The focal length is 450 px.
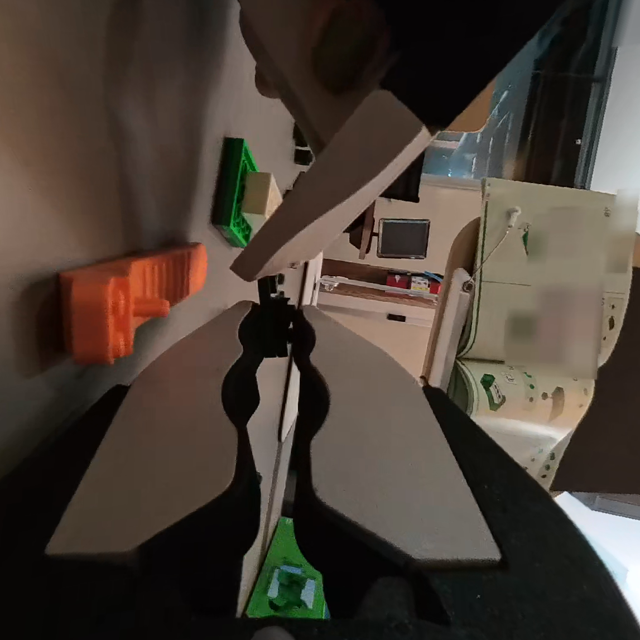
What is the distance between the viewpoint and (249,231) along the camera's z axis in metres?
0.186

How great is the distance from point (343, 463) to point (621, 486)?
2.230ft

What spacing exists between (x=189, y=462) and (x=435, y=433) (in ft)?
0.148

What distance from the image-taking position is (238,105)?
17.1 cm

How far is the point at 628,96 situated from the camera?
384.4 cm

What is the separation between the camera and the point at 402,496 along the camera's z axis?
0.072 meters

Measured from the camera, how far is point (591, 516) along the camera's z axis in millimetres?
3395

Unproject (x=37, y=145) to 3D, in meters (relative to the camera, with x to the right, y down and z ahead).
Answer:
(-0.046, -0.028, 0.070)

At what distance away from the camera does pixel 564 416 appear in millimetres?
531

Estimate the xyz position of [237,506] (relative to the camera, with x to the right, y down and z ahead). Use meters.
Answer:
(-0.014, 0.030, 0.068)

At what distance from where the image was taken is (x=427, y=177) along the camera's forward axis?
3968 mm

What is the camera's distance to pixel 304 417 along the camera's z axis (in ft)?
0.332

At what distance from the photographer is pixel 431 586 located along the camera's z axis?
0.197 ft

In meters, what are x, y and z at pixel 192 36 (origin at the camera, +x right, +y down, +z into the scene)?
(-0.036, -0.076, 0.123)
